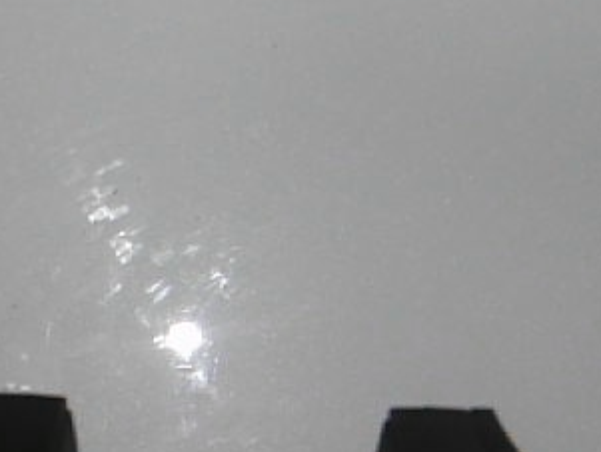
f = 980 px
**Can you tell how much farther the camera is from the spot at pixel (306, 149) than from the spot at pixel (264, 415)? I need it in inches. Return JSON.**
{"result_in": 3.0}

